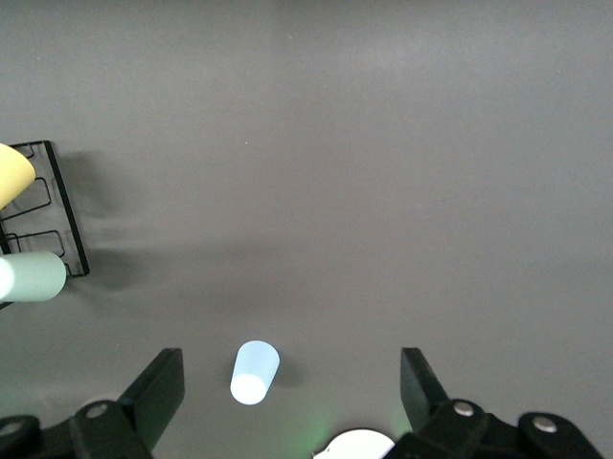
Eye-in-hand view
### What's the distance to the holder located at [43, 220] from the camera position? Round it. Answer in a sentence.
Judging by eye, the holder located at [43, 220] is 61 centimetres from the camera.

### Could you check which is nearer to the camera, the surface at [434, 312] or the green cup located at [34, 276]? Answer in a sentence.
Of the green cup located at [34, 276] and the surface at [434, 312], the one nearer the lens is the green cup located at [34, 276].

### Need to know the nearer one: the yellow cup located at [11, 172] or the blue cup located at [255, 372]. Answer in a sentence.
In the depth comparison of the yellow cup located at [11, 172] and the blue cup located at [255, 372], the closer one is the yellow cup.

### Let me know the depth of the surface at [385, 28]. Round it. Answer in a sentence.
The surface at [385, 28] lies at roughly 51 centimetres from the camera.

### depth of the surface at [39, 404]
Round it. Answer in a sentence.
The range from the camera to the surface at [39, 404] is 72 centimetres.

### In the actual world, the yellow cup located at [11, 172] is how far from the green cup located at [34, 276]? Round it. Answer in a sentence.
Between the yellow cup located at [11, 172] and the green cup located at [34, 276], the distance is 14 centimetres.

